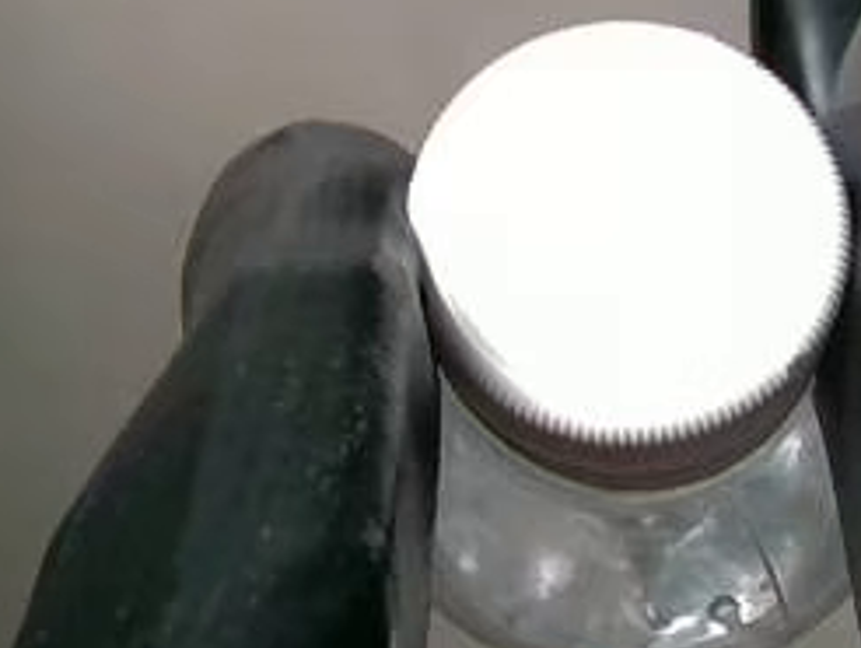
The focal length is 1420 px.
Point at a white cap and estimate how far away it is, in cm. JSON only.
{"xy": [628, 211], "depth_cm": 8.7}
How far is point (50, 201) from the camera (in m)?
0.680
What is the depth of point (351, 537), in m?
0.061
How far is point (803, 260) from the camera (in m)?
0.084
